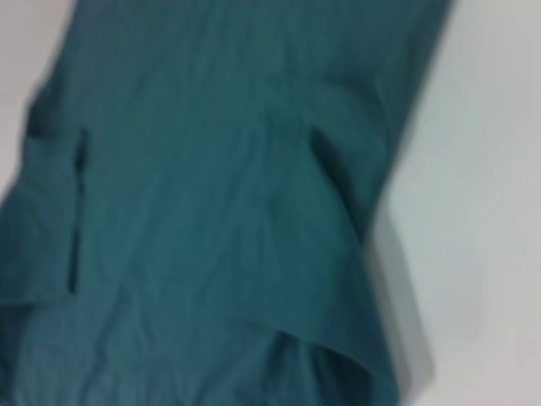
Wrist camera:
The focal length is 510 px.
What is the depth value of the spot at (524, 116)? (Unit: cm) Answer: 27.0
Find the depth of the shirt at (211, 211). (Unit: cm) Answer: 39.2
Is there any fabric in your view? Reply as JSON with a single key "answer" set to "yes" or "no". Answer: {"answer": "yes"}
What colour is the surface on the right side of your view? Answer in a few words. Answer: White or pale grey
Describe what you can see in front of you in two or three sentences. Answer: A dark teal piece of cloth, possibly a shirt, fills most of the view, with folds and creases across it. It lies on a plain, pale surface, and a soft grey shadow falls along its lower right edge. The image is rather blurry.
